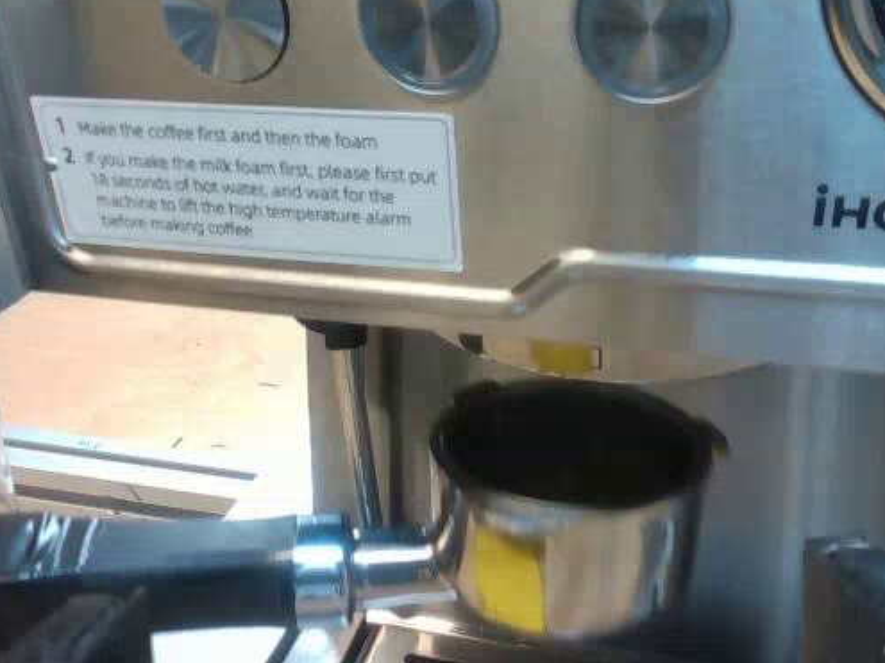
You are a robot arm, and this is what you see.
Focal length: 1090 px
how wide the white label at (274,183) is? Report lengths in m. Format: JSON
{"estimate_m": 0.024}
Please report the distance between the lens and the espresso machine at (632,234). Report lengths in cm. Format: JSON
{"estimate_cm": 15.8}
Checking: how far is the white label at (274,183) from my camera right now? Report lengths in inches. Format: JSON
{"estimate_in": 6.7}
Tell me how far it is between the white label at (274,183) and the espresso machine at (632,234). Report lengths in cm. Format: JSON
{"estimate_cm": 5.6}
